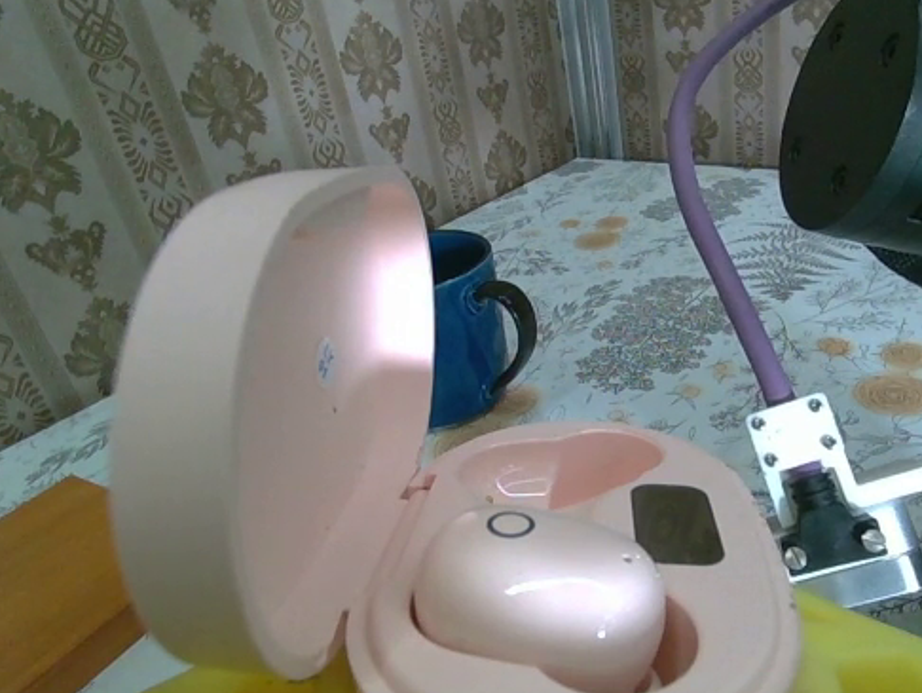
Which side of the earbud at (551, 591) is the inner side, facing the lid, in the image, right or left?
left
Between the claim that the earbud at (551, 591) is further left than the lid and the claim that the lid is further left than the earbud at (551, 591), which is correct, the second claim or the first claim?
the second claim
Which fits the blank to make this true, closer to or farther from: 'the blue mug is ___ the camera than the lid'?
farther from
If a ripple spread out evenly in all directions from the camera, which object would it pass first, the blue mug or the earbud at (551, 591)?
the earbud
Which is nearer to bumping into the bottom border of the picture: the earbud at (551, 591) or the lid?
the earbud
